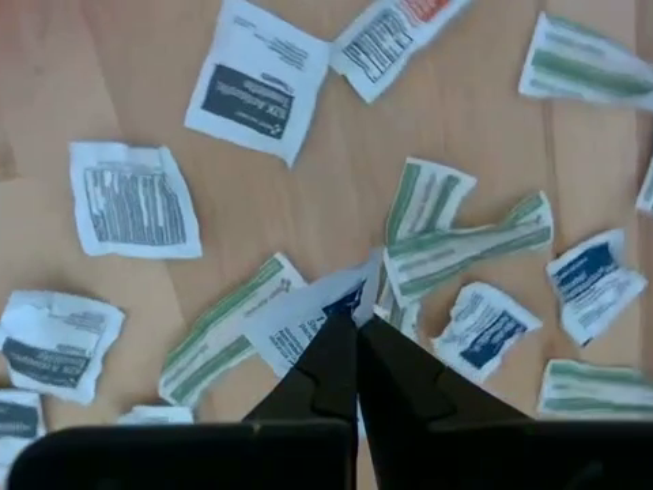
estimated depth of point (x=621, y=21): 20.1 centimeters
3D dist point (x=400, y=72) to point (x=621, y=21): 10.3 centimeters
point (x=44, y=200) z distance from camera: 18.4 centimeters
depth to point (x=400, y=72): 19.2 centimeters
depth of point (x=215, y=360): 20.8 centimeters
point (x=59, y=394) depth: 20.4 centimeters
